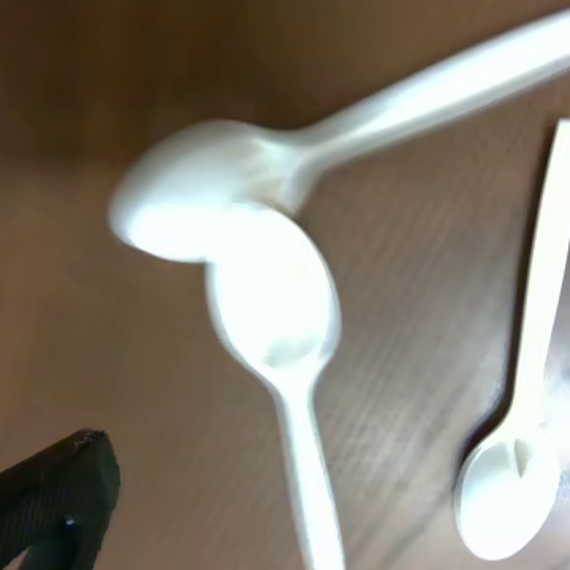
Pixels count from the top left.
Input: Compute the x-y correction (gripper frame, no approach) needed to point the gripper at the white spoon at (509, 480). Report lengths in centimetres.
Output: Right 6 cm / down 8 cm
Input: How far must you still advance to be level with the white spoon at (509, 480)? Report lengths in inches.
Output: Around 3 in
